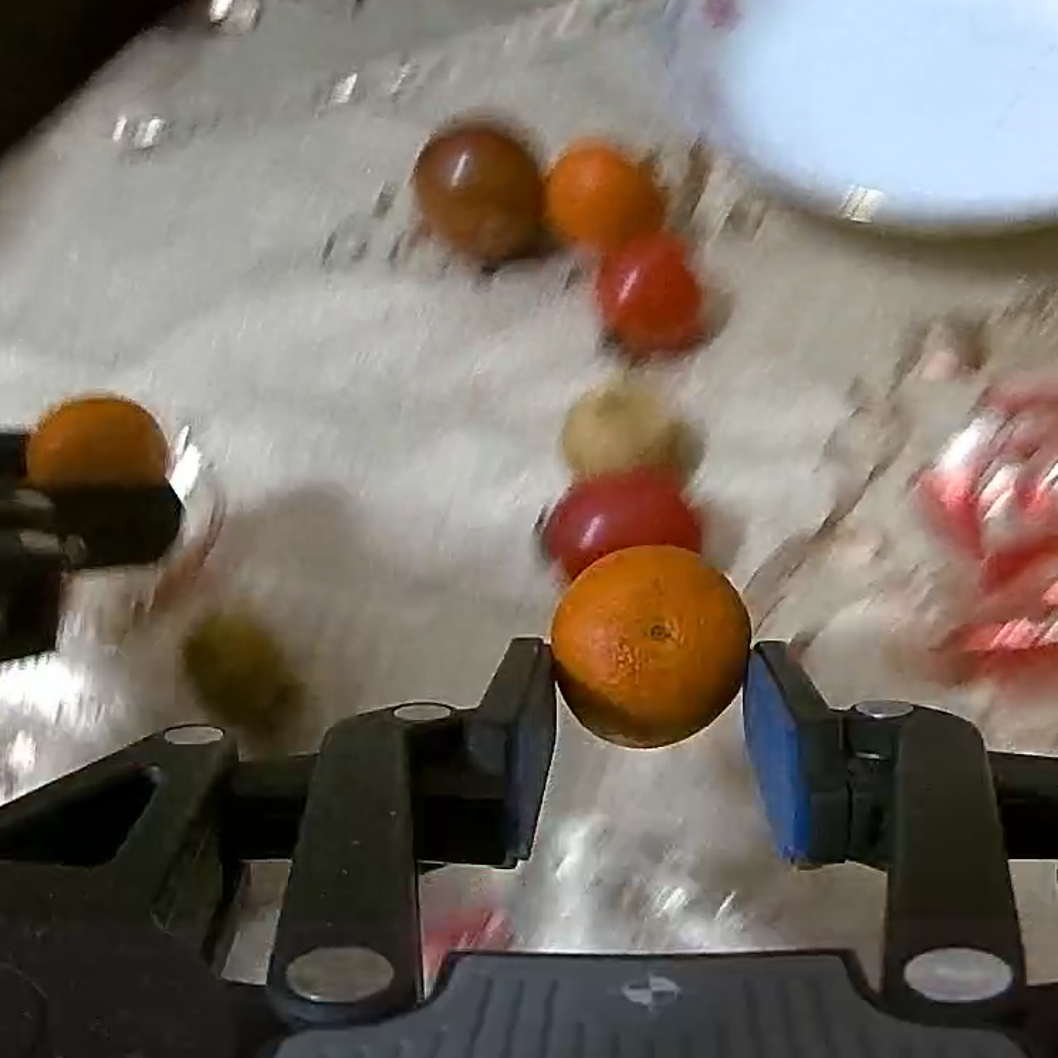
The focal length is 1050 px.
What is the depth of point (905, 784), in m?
0.082
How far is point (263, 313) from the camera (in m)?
0.311
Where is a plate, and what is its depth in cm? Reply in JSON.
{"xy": [939, 53], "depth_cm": 32.3}
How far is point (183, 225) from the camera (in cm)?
34.3
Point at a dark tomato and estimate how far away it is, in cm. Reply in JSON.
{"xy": [608, 514], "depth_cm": 22.3}
